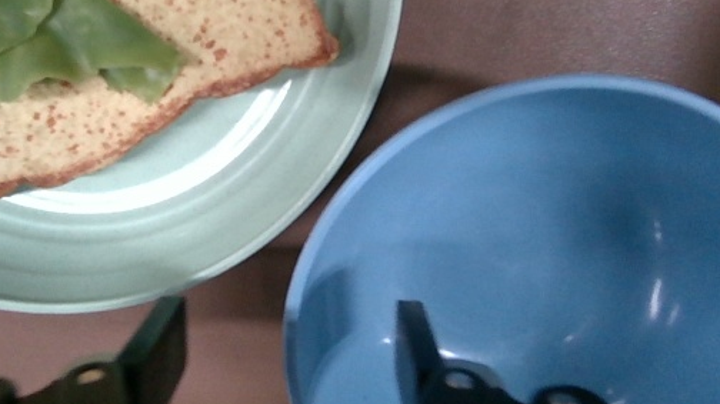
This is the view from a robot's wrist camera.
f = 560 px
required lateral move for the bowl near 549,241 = right
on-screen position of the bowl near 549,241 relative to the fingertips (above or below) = above
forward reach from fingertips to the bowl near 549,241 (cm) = 2.2
